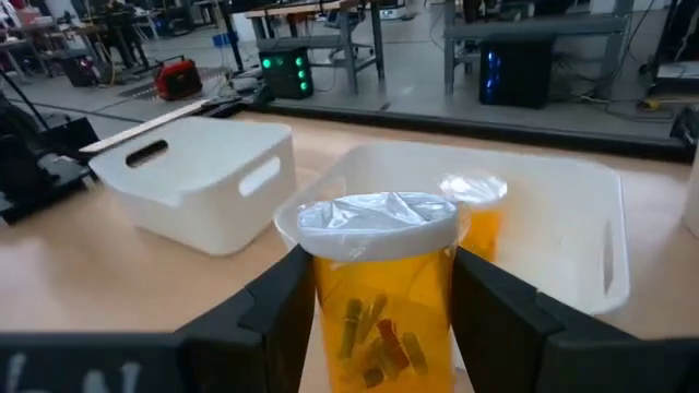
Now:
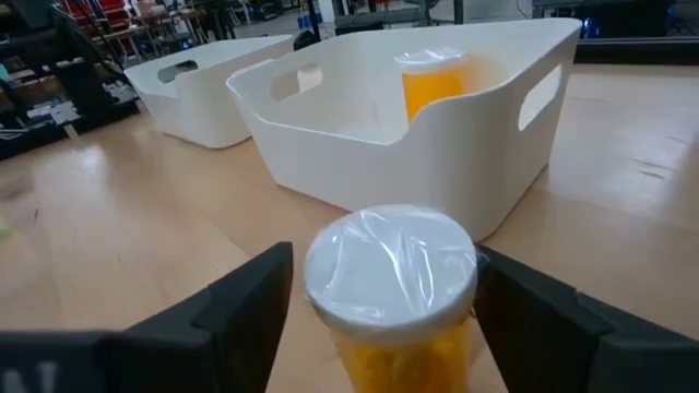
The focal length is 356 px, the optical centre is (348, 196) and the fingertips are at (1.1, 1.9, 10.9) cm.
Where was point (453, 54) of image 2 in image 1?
[499, 187]
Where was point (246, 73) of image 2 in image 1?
[291, 207]
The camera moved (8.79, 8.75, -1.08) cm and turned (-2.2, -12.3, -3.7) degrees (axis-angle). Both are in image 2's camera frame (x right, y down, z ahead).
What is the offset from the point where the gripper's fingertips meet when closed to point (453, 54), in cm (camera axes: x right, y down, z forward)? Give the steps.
Match in image 1: (499, 187)
Lens distortion: small
Corrected for the turn = (499, 187) rotated by (2.2, 12.3, 3.7) degrees = (601, 185)
Disparity in x = 601 - 453 = 148 px
Pixels from centre = 601 - 348 = 253 px
Depth = (focal length * move right - pixels from centre * move ahead) / disparity = (356 * 8.79 - 253 * (-1.08)) / 148 = (3129.24 - (-273.24)) / 148 = 3402.48 / 148 = 23.0 cm
Right of the camera = (x - centre x) * depth / focal length = (453 - 348) * 23.0 / 356 = 6.8 cm
Down from the camera = (y - centre y) * depth / focal length = (54 - 196) * 23.0 / 356 = -9.2 cm
Offset = (right, down, depth) - fingertips = (6.8, -9.2, 23.0) - (1.1, 1.9, 10.9) = (5.7, -11.1, 12.1) cm
Between the fingers? no
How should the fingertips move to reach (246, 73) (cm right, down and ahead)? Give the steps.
Match in image 1: (291, 207)
Lens distortion: small
Corrected for the turn = (291, 207) rotated by (2.2, 12.3, 3.7) degrees = (368, 192)
Disparity in x = 368 - 246 = 122 px
Pixels from centre = 368 - 348 = 20 px
Depth = (focal length * move right - pixels from centre * move ahead) / disparity = (356 * 8.79 - 20 * (-1.08)) / 122 = (3129.24 - (-21.6)) / 122 = 3150.84 / 122 = 25.8 cm
Right of the camera = (x - centre x) * depth / focal length = (246 - 348) * 25.8 / 356 = -7.4 cm
Down from the camera = (y - centre y) * depth / focal length = (73 - 196) * 25.8 / 356 = -8.9 cm
Offset = (right, down, depth) - fingertips = (-7.4, -8.9, 25.8) - (1.1, 1.9, 10.9) = (-8.5, -10.8, 14.9) cm
Between the fingers? no
